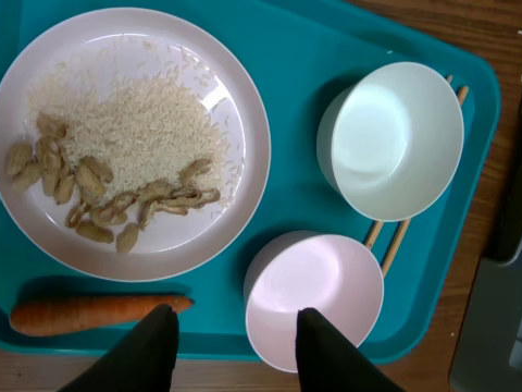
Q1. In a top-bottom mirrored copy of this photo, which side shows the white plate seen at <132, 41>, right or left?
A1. Left.

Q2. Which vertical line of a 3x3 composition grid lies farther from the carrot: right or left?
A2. Right.

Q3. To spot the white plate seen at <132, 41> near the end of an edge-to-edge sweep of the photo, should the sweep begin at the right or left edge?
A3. Right.

